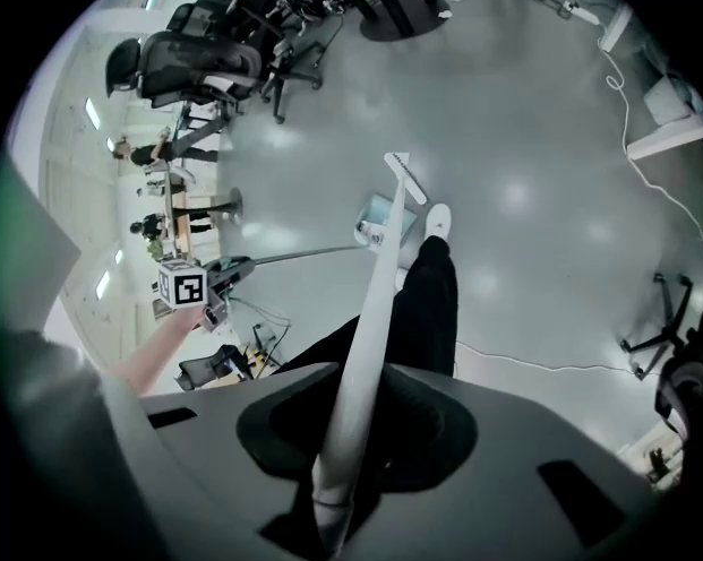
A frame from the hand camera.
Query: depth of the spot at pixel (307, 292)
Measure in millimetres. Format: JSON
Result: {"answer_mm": 1350}
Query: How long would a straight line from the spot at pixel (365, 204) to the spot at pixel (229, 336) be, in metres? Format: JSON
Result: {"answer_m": 4.021}
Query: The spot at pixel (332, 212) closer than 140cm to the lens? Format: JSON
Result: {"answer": true}
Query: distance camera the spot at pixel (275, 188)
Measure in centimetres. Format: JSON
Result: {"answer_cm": 122.1}
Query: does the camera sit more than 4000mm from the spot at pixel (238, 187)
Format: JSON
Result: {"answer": false}
